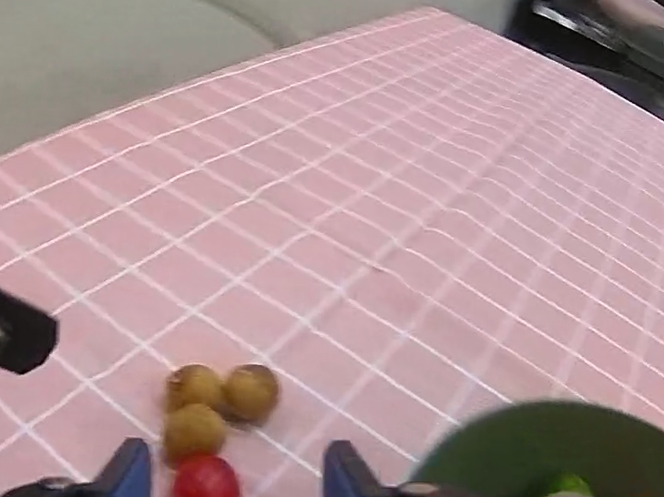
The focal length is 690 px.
[request] Which way does the red fruit seen at 206,483 travel if it's shoved outward, away from the photo's middle, left or right?
[reply] left
[request] Would the red fruit seen at 206,483 be left of centre in a horizontally flipped copy of this image?
[reply] no
